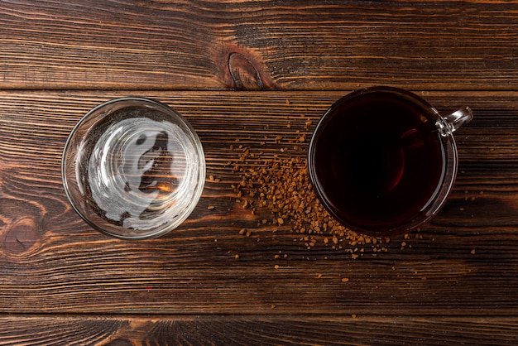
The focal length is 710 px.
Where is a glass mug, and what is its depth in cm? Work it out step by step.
Position in the image: (384, 160)
Edges: (318, 194), (472, 113)
Size in pixels = sqrt((472 - 318)**2 + (194 - 113)**2) = 174 px
True size ~ 10.2 cm
Depth = focal length * true size / size in pixels = 710 * 10.2 / 174 = 41.6 cm
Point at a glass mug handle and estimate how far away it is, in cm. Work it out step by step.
Position in the image: (456, 120)
Edges: (441, 132), (471, 110)
Size in pixels = sqrt((471 - 441)**2 + (132 - 110)**2) = 37 px
True size ~ 2.1 cm
Depth = focal length * true size / size in pixels = 710 * 2.1 / 37 = 40.3 cm
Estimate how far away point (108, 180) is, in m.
0.454
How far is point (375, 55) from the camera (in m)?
0.463
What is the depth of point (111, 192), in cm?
45.3
